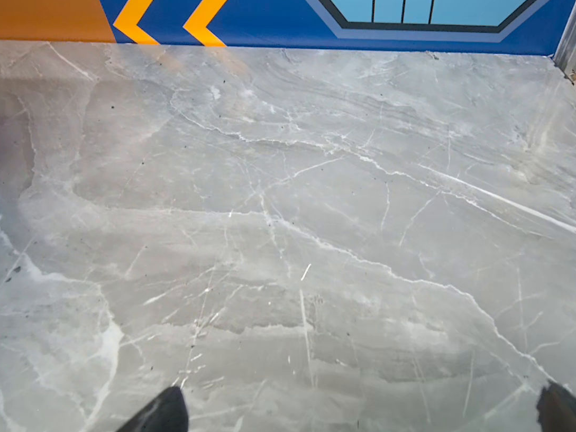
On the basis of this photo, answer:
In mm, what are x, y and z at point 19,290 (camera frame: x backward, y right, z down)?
(-236, -143, 38)

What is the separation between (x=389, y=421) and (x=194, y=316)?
4.44 inches

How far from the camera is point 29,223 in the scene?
10.59 inches

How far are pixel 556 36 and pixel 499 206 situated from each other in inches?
11.87

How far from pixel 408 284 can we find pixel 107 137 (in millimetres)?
263

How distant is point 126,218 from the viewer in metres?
0.26

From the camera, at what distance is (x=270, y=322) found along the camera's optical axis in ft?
0.66

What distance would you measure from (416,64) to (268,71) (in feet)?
0.52

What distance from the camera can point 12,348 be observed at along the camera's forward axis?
0.700ft

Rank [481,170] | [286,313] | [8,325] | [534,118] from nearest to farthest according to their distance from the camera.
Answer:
[286,313] < [8,325] < [481,170] < [534,118]

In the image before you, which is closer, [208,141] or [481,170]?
[481,170]

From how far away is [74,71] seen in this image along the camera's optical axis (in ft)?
1.32

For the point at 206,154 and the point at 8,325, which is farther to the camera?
the point at 206,154

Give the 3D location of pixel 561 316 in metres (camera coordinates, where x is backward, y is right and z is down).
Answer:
(-0.173, 0.152, 0.053)

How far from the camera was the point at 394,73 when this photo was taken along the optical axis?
1.163 ft

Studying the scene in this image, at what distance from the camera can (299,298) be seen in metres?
0.21

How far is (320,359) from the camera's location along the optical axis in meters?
0.18

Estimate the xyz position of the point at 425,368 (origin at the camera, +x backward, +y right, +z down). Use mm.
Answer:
(-170, 69, 72)

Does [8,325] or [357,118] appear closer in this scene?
[8,325]

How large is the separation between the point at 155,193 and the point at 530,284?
25.3 centimetres

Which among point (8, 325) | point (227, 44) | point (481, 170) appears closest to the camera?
point (8, 325)

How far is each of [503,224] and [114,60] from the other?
1.333 feet

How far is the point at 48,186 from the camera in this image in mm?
291
